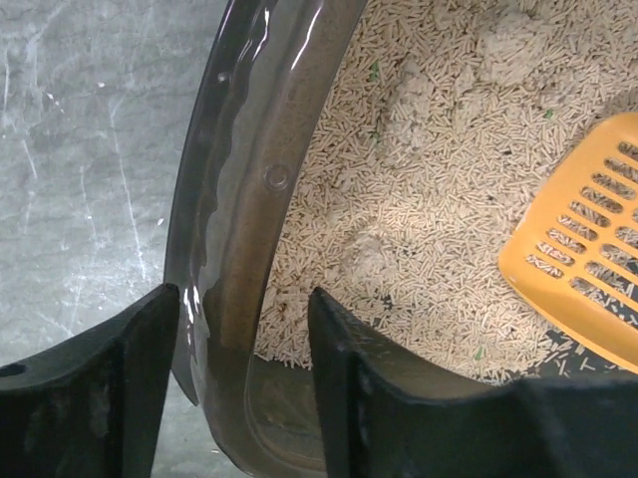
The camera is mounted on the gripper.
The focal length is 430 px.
Prompt: How far to go forward till I'm level with the orange slotted scoop?
A: 6 centimeters
B: 13 centimeters
C: 29 centimeters
Response: A

Prompt: Gripper needs to go left or right to reach the orange slotted scoop?
A: left
B: right
Response: B

